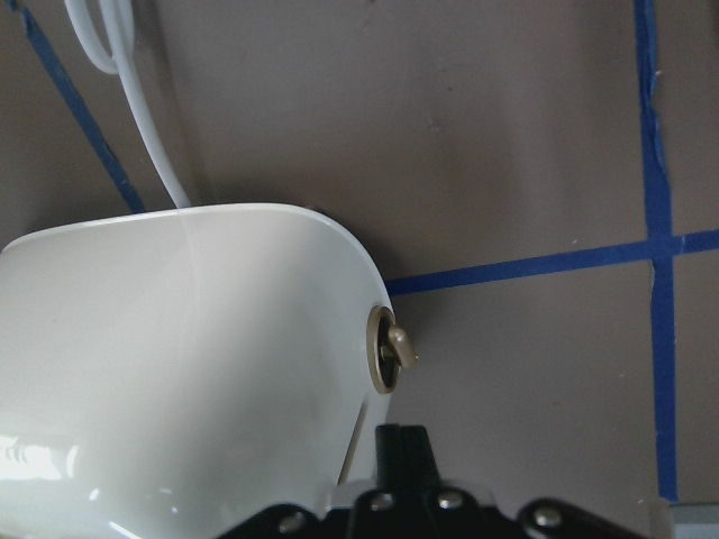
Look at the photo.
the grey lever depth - 22.8 centimeters
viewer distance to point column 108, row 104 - 24.4 centimeters
